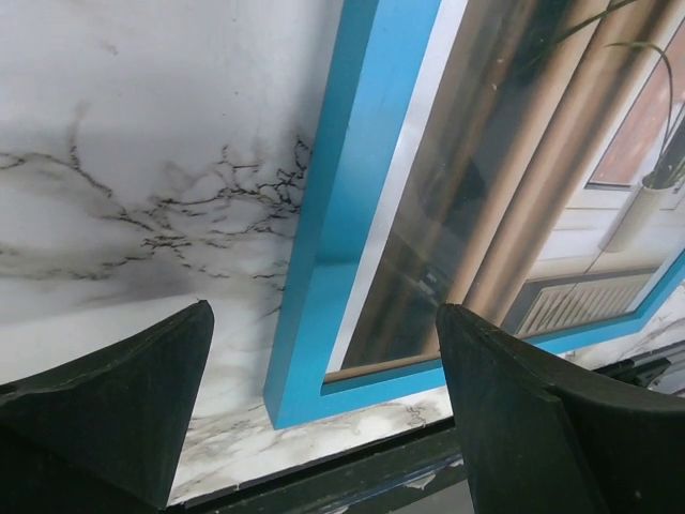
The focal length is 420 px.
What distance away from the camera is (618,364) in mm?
471

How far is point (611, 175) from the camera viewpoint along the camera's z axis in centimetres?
22.2

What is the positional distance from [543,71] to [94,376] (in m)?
0.174

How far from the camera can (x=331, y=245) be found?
5.87 inches

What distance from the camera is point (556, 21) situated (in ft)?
0.479

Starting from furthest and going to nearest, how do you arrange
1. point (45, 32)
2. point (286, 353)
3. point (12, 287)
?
point (286, 353) → point (12, 287) → point (45, 32)

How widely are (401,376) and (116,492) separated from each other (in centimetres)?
16.4

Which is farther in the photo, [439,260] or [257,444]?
[257,444]

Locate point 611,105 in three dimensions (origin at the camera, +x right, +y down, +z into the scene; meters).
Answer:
(0.121, -0.071, 0.189)

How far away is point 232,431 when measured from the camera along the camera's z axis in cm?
22.4

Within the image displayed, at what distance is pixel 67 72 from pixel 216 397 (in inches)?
5.90

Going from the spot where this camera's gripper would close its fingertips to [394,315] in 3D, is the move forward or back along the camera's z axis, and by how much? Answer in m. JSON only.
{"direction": "forward", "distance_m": 0.056}

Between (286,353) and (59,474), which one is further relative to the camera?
(286,353)

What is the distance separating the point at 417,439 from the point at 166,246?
288mm

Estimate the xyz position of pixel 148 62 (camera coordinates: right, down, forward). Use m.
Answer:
(-0.052, -0.053, 0.110)

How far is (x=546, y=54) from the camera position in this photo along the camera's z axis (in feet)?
0.501

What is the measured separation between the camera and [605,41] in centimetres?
16.2

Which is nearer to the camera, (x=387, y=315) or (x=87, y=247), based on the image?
(x=87, y=247)

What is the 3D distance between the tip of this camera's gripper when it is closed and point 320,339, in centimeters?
3.2

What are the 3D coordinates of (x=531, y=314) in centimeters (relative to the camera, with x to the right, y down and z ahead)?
(12.1, 3.4, 27.1)

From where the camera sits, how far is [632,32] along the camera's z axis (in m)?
0.166

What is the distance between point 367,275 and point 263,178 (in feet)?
0.206

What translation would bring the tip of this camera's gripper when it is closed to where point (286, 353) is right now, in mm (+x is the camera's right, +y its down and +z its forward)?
(-19, 21, 32)

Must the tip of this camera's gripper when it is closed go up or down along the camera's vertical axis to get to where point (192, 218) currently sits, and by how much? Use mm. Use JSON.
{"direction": "up", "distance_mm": 33}

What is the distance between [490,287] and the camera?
0.232 m

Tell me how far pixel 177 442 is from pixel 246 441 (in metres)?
0.128

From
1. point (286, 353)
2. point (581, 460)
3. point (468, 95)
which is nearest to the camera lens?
point (581, 460)
